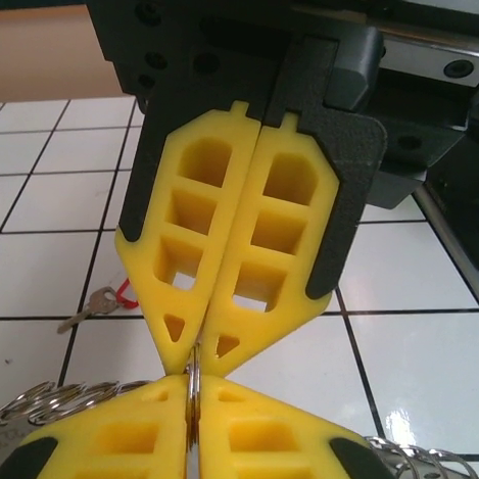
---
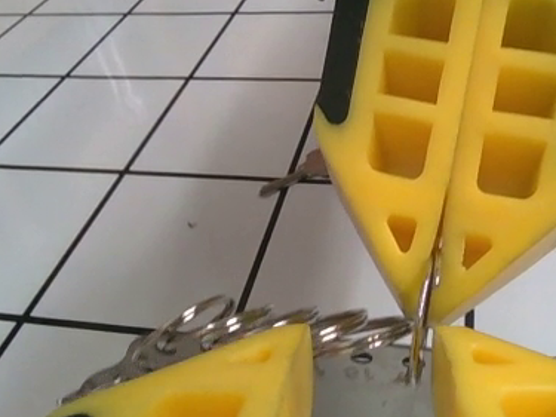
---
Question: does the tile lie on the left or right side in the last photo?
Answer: left

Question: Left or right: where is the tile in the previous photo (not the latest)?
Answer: right

